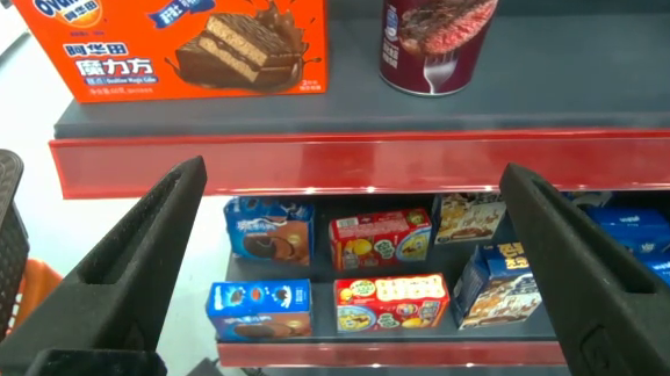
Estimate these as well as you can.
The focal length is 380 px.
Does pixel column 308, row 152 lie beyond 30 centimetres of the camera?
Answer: no
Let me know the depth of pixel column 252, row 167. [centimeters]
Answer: 24.1 centimetres
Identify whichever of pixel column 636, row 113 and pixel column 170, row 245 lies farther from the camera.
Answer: pixel column 636, row 113
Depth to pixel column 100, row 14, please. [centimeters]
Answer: 21.2 centimetres
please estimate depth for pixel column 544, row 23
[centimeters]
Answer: 31.6 centimetres
